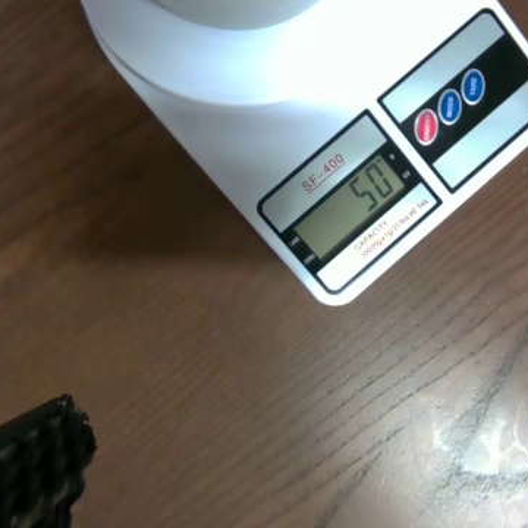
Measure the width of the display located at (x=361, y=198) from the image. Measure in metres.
0.019 m

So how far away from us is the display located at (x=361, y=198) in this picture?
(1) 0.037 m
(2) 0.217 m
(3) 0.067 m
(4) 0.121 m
2

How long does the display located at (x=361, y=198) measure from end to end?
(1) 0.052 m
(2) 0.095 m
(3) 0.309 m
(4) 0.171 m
1

